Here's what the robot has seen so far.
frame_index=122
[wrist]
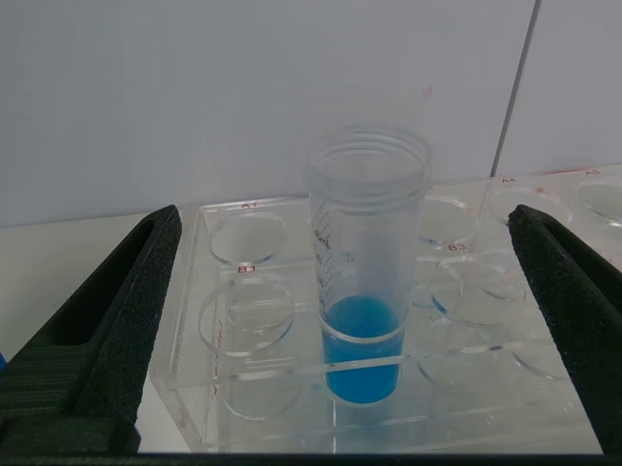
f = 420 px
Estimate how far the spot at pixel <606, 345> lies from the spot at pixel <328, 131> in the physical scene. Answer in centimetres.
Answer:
roughly 21.5 cm
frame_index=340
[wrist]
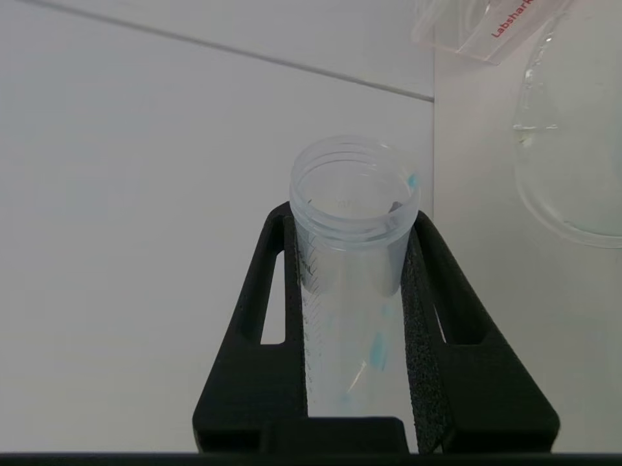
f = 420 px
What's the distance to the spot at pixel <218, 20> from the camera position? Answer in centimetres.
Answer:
roughly 38.9 cm
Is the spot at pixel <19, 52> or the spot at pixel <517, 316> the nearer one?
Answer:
the spot at pixel <517, 316>
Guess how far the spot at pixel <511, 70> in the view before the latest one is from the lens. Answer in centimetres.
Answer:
roughly 25.6 cm
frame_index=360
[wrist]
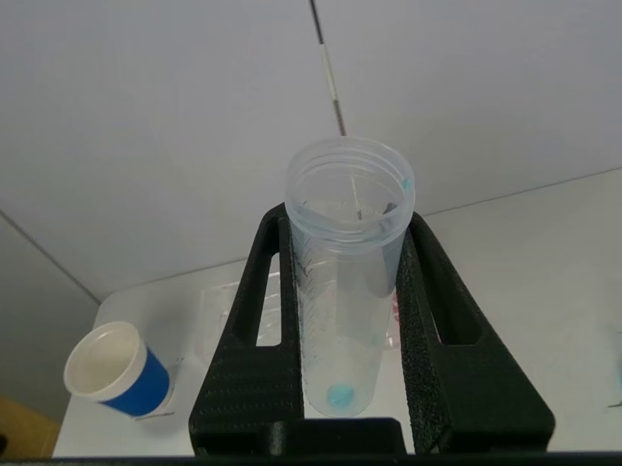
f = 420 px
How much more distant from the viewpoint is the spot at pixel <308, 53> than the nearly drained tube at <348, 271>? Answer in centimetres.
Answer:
roughly 27.8 cm
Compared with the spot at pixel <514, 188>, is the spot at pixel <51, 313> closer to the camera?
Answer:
no
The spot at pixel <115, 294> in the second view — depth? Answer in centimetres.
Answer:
roughly 31.4 cm
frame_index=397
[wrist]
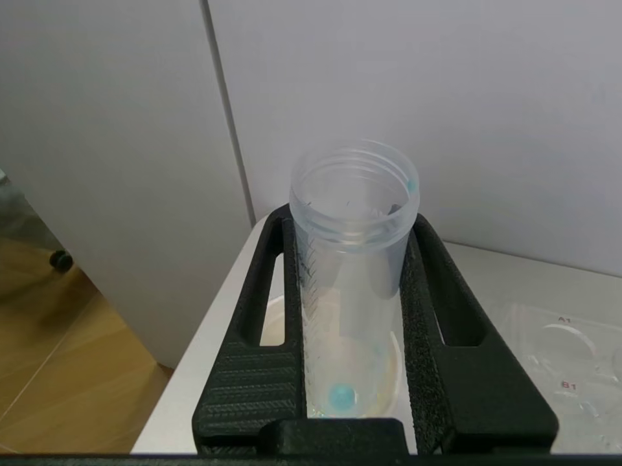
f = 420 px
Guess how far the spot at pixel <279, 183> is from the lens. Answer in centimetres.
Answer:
roughly 38.2 cm
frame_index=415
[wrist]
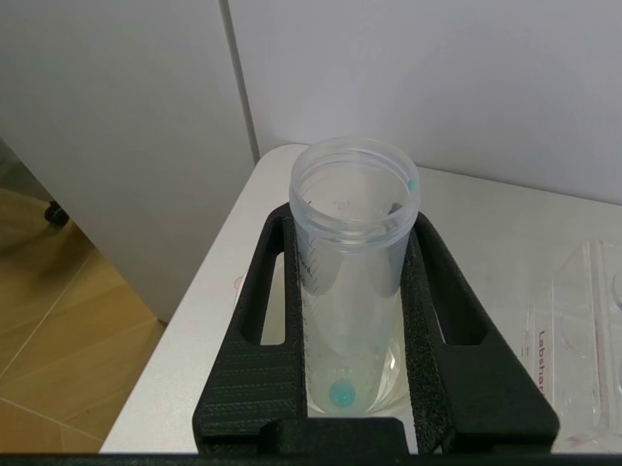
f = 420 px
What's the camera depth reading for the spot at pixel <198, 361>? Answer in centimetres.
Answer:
roughly 25.2 cm
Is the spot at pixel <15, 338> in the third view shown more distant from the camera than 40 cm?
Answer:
yes
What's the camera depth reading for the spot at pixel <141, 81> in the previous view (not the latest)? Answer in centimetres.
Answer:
roughly 36.0 cm
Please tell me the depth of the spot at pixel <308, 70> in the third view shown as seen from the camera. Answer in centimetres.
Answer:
roughly 40.1 cm
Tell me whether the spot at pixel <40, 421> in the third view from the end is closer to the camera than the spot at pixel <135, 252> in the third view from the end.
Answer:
no
